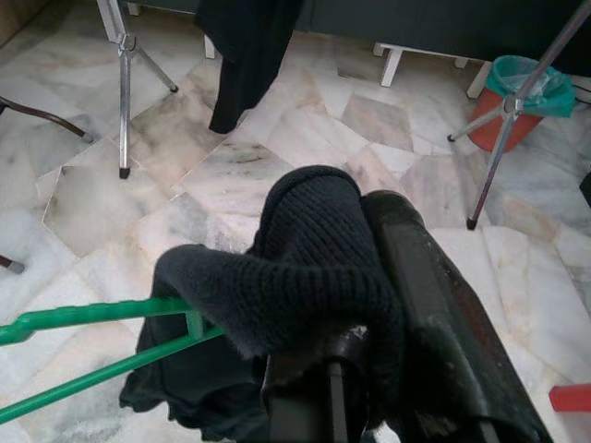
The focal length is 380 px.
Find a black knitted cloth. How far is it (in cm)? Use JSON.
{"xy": [317, 249], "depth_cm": 6.5}
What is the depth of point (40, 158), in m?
1.096
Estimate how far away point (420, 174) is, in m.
1.274
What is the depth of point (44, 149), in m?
1.117
